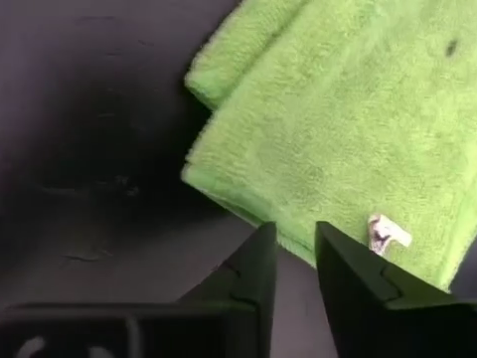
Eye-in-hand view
Query: How far to the left or right of where the gripper is pointing is the small white tag located at (384, 236), in m? A rough figure will do.
Result: 0.04 meters right
Query: What's the approach-axis offset to the small white tag located at (384, 236) from the fingertips, in m? A rough figure will do.
Result: 0.03 meters
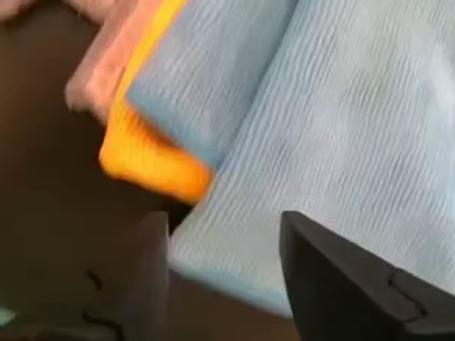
Query: What's the approach-axis offset to the pale grey-white towel located at (217, 56) from the fingertips, in m? A rough figure will do.
Result: 0.04 meters
